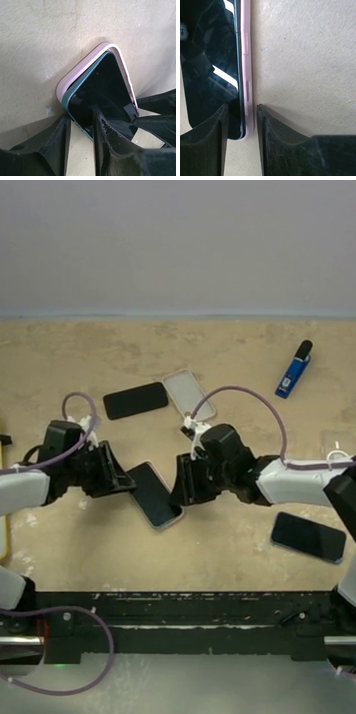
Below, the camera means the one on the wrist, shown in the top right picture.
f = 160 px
Report the depth value at the pink case seen at column 246, row 55. 13.7 cm
What's the left-right separation from the fingertips to the pink case seen at column 246, row 55? Right: 0.3 cm
